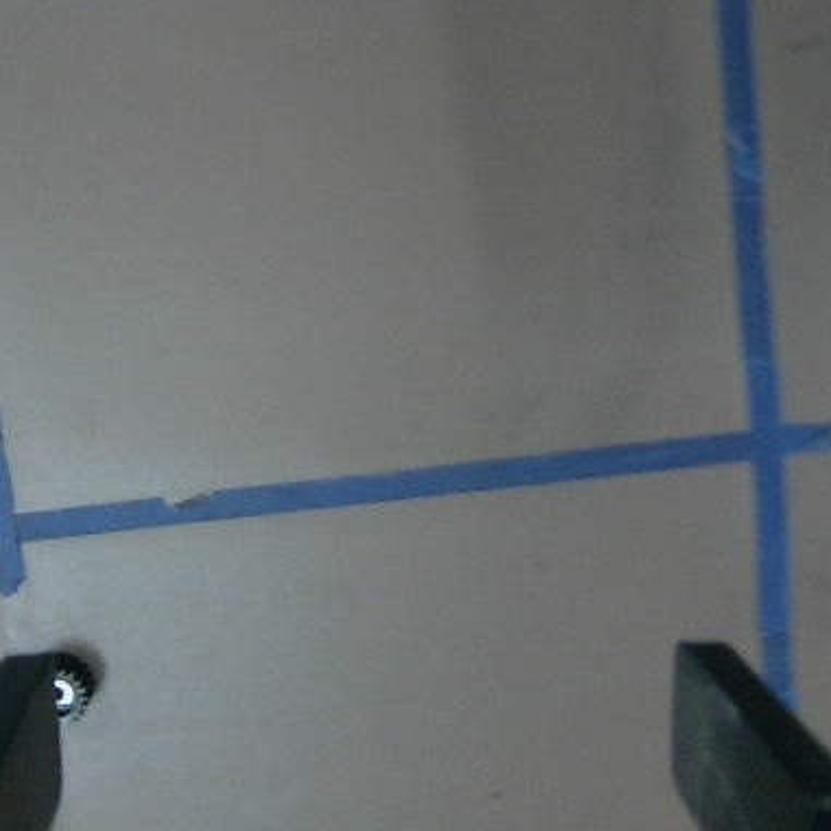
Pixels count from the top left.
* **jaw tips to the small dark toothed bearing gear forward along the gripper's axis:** 20.5 cm
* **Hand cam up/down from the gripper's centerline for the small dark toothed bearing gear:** down
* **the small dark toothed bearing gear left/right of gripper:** left
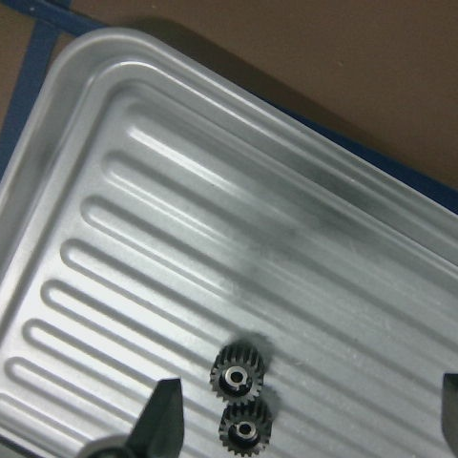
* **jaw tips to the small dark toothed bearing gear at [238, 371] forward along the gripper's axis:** 2.0 cm
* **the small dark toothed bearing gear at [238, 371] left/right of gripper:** left
